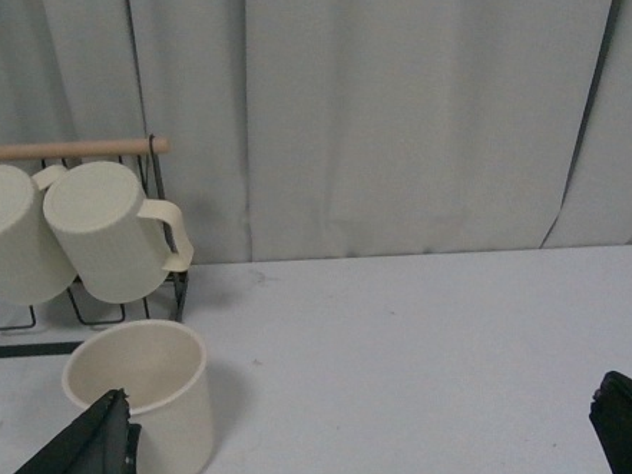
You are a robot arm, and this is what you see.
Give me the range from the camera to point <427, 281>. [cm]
61.7 cm
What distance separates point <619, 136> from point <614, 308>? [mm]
172 mm
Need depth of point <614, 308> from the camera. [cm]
57.7 cm
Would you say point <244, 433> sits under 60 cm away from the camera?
yes
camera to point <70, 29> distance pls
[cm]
48.2 cm
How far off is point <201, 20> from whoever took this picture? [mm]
491 mm
